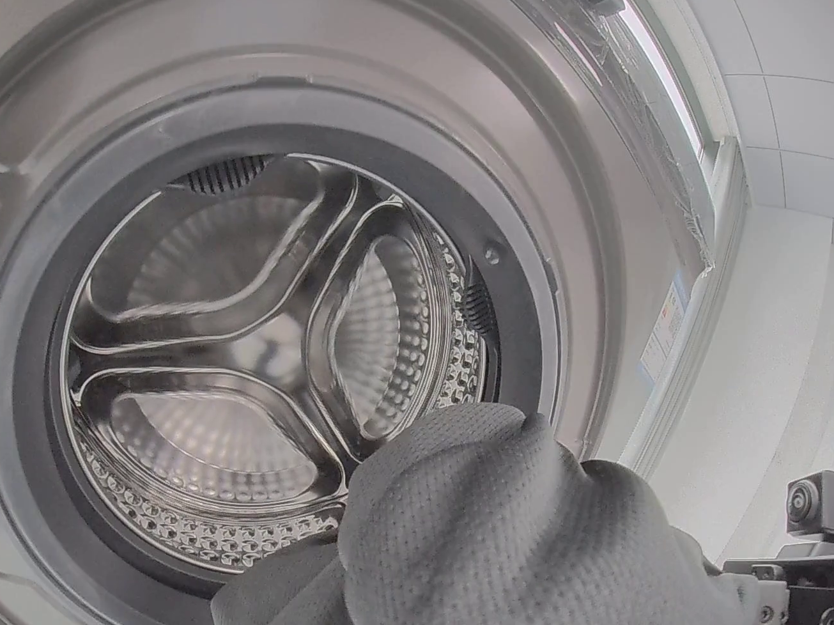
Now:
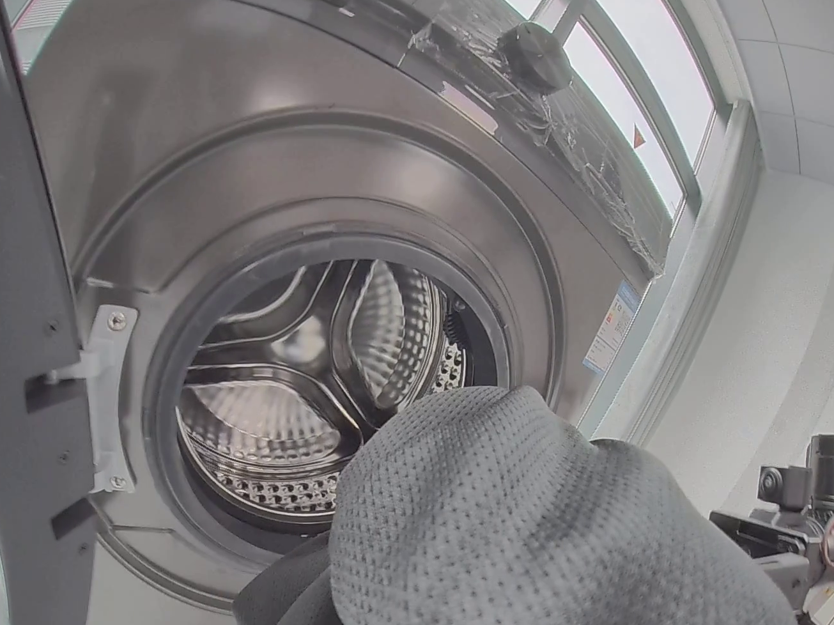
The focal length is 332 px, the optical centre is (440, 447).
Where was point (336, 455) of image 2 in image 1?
[312, 495]
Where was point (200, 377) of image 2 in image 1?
[142, 383]
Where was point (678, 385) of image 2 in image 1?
[677, 423]
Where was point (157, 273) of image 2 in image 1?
[28, 141]
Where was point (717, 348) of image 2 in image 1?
[715, 384]
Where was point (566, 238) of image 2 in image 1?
[626, 186]
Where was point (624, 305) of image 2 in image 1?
[677, 299]
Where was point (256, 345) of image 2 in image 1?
[215, 345]
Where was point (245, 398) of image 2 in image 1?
[199, 414]
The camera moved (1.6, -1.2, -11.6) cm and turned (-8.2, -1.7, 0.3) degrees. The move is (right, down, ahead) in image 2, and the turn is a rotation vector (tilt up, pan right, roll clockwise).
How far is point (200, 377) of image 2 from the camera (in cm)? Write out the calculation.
In image 1: (142, 383)
Lens distortion: too large to triangulate
Estimated depth ≈ 42.0 cm
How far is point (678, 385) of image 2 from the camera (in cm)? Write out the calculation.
In image 1: (677, 423)
Lens distortion: too large to triangulate
Estimated depth ≈ 197.1 cm
